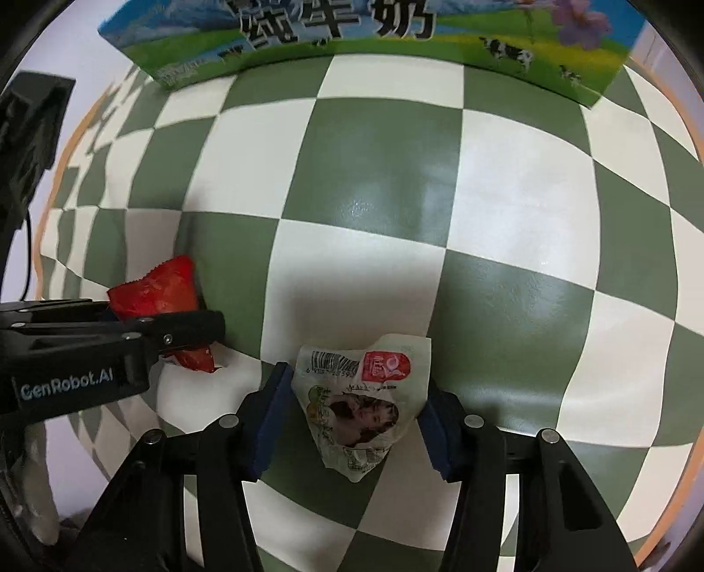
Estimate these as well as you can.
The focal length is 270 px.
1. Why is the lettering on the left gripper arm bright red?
The lettering on that arm is actually white, not red.
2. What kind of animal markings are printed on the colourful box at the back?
Black and white cow patches
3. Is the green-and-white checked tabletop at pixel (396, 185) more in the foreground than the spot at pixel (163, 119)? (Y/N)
Y.
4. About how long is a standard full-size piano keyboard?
About 1.2 metres
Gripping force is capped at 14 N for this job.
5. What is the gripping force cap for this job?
14 N
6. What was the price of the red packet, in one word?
Unknown
